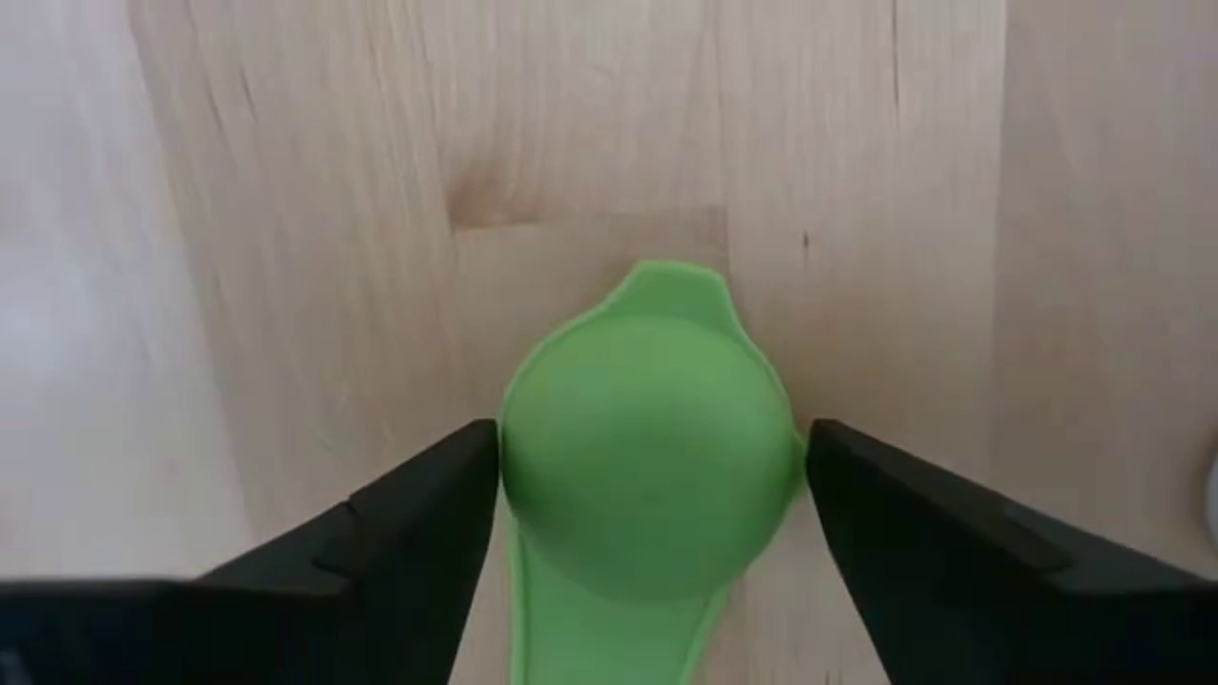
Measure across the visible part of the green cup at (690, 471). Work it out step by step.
Actual size: about 5.1 cm
Endpoints: (504, 480), (802, 466)
Size in the image = sqrt((802 - 504)^2 + (480 - 466)^2) = 298 px
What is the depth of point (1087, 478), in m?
0.12
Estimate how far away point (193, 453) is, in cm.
11.5
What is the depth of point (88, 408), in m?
0.11
